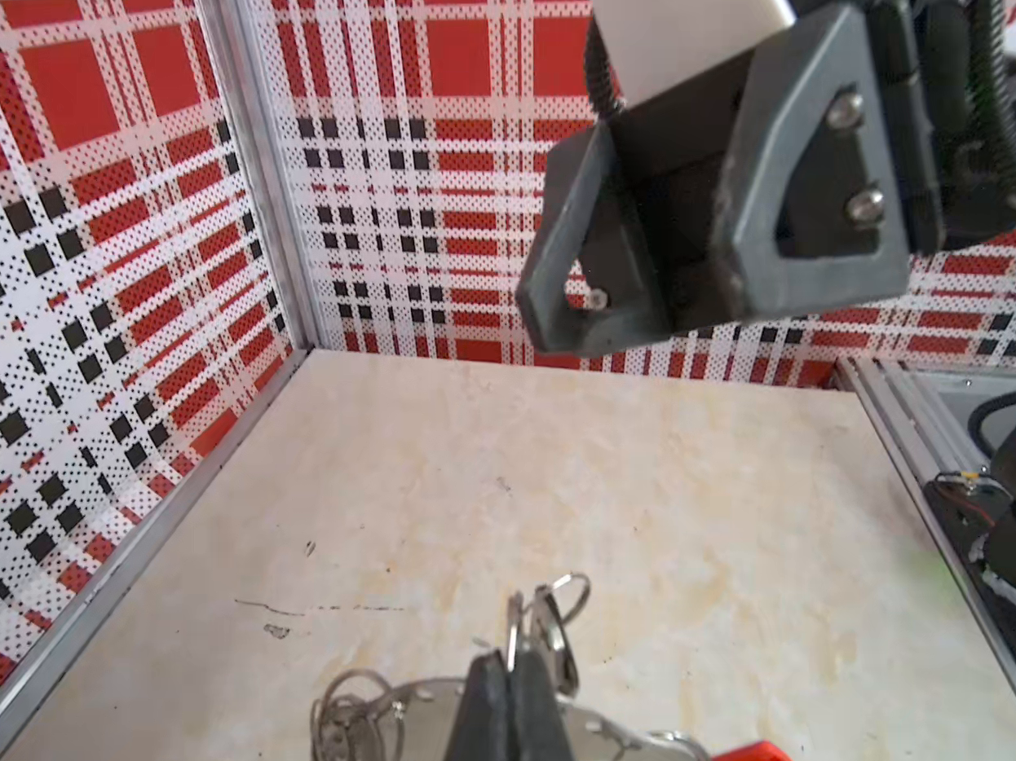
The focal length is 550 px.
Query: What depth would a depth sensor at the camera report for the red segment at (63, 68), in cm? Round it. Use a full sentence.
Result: The z-distance from the camera to the red segment at (63, 68) is 44 cm.
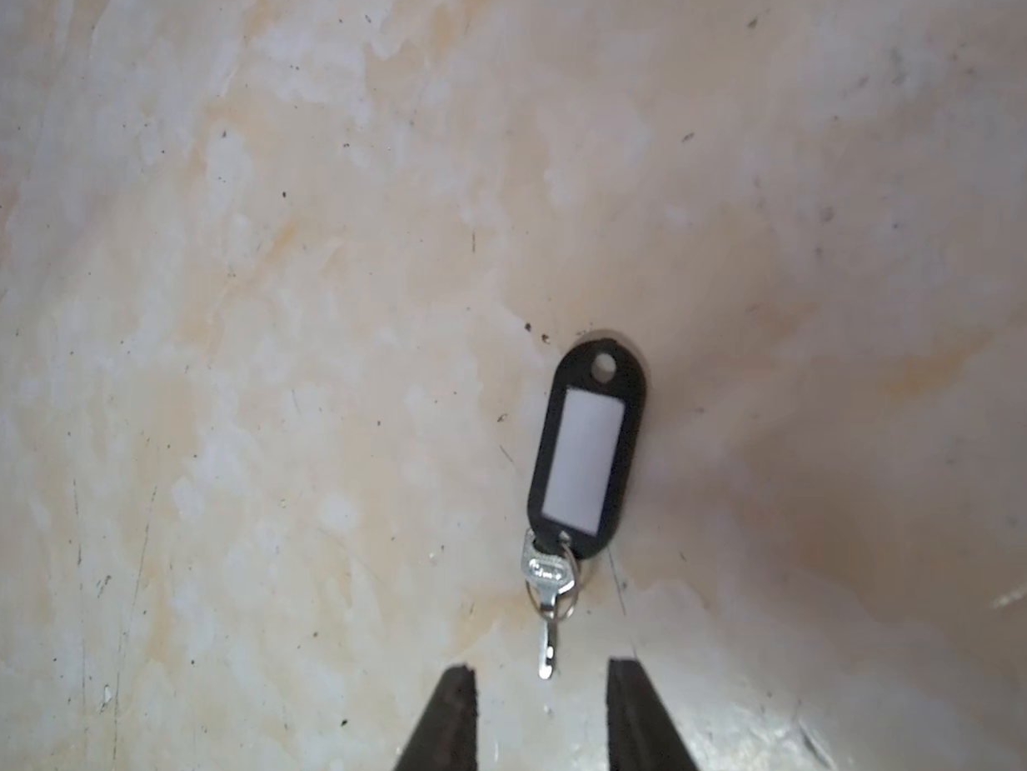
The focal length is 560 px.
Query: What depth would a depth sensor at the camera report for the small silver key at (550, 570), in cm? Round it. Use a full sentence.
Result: The z-distance from the camera to the small silver key at (550, 570) is 14 cm.
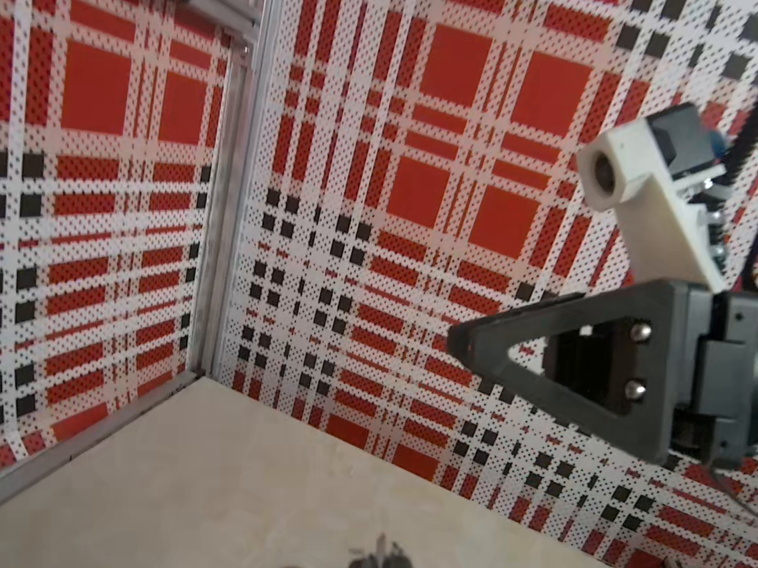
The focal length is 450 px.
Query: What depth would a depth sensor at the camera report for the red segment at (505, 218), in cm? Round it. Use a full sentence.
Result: The z-distance from the camera to the red segment at (505, 218) is 56 cm.
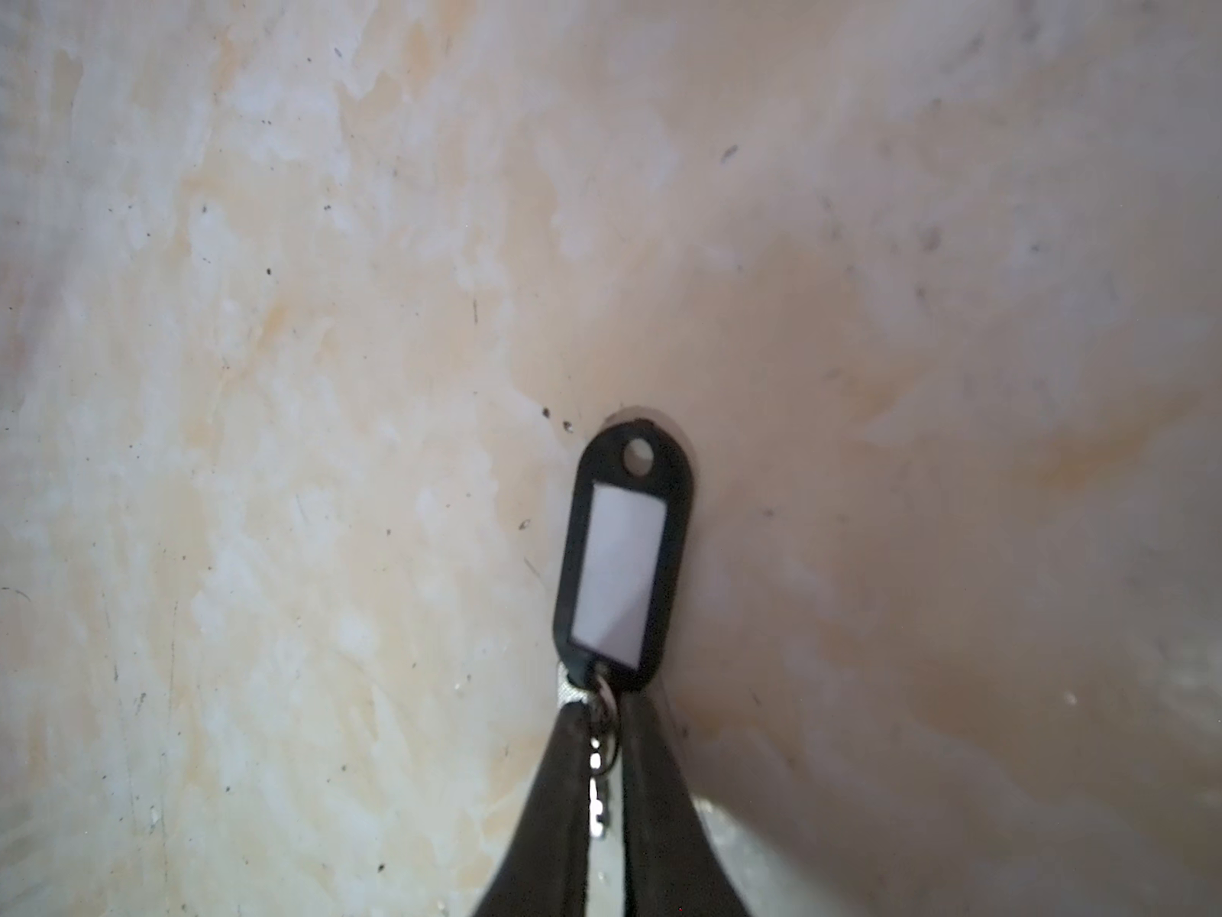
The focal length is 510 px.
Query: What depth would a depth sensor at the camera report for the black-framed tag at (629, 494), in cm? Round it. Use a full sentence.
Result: The z-distance from the camera to the black-framed tag at (629, 494) is 9 cm.
